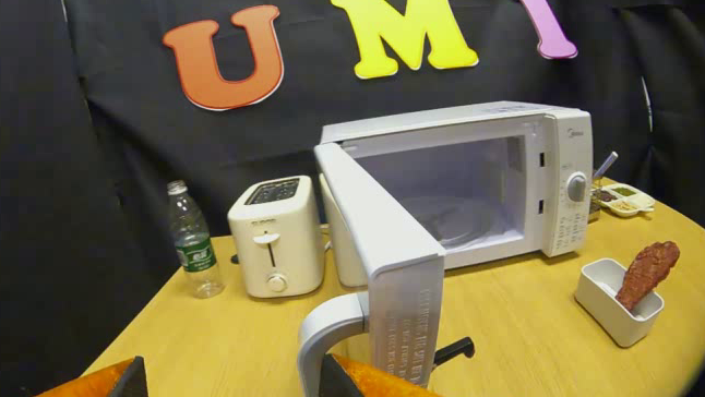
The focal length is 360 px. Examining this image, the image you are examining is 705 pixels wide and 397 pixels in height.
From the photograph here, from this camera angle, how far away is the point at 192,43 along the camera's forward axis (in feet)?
2.312

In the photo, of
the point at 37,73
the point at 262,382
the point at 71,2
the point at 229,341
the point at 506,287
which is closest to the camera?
the point at 262,382

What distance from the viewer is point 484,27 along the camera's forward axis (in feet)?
2.664

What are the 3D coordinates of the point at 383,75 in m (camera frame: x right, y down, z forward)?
(0.093, -0.336, 0.810)

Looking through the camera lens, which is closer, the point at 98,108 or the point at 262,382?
the point at 262,382

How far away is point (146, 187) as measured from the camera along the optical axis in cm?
75.6

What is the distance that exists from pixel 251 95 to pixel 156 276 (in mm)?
594

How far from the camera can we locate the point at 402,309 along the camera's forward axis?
13.3 cm

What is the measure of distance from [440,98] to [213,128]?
0.571 meters

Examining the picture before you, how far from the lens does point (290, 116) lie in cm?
79.1

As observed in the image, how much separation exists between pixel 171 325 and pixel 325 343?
1.260ft

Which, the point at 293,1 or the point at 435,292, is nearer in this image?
the point at 435,292

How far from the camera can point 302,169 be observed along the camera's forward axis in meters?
0.820

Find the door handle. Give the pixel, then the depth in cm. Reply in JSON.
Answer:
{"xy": [311, 353], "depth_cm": 14.7}

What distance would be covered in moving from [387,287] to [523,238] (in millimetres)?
437

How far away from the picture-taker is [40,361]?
18.31 inches

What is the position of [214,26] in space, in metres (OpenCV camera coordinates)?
(-0.301, -0.485, 0.708)

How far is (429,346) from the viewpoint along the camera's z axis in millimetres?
142
